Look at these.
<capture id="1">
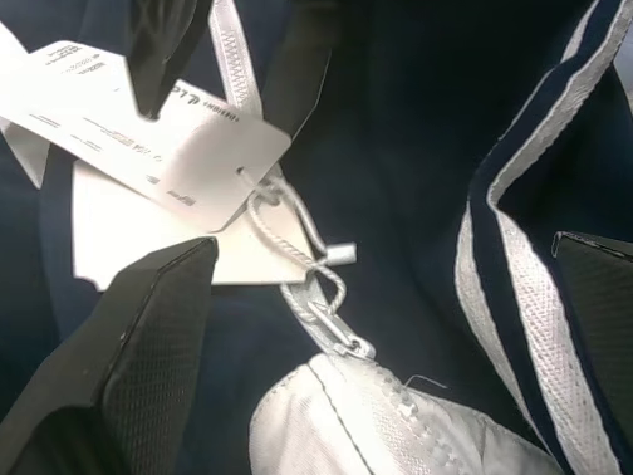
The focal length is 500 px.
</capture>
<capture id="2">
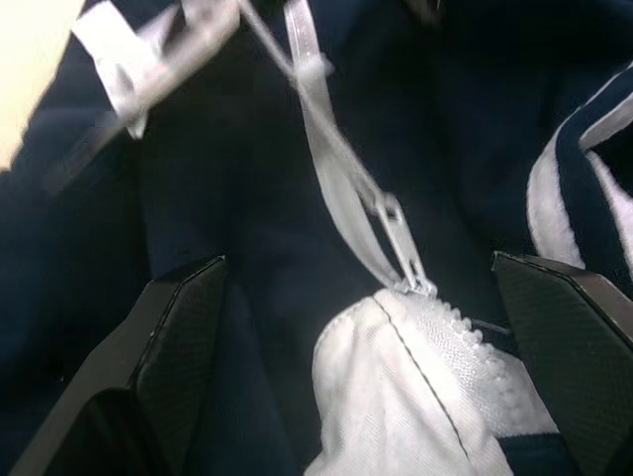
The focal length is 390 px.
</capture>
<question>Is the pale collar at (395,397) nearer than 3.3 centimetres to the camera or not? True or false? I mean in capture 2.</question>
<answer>false</answer>
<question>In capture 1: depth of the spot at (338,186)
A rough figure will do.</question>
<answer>Relative to the camera, the spot at (338,186) sits at a depth of 18 centimetres.</answer>
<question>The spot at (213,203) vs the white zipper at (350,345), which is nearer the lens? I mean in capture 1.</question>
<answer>Of the spot at (213,203) and the white zipper at (350,345), the camera is closer to the white zipper at (350,345).</answer>
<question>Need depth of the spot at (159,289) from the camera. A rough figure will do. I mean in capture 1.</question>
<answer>Seen from the camera, the spot at (159,289) lies at a depth of 7 centimetres.</answer>
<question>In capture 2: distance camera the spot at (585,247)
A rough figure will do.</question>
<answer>In camera coordinates, the spot at (585,247) has a depth of 9 centimetres.</answer>
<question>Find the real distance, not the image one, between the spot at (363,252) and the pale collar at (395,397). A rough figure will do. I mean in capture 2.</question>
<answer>In the real scene, the spot at (363,252) and the pale collar at (395,397) are separated by 4 centimetres, point to point.</answer>
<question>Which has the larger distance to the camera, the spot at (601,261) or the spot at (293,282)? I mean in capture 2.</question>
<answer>Comparing how far the spot at (601,261) and the spot at (293,282) are from the camera, the farther is the spot at (293,282).</answer>
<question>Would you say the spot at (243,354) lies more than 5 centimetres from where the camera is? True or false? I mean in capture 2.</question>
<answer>true</answer>
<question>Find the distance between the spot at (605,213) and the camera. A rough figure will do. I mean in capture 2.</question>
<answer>Seen from the camera, the spot at (605,213) lies at a depth of 8 centimetres.</answer>
